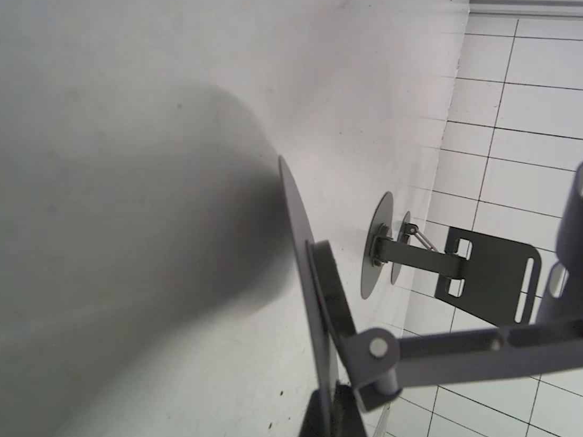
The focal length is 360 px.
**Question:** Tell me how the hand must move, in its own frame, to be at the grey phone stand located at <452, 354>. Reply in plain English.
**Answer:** About 3.3cm to the right, 1.5cm up and 0.2cm forward.

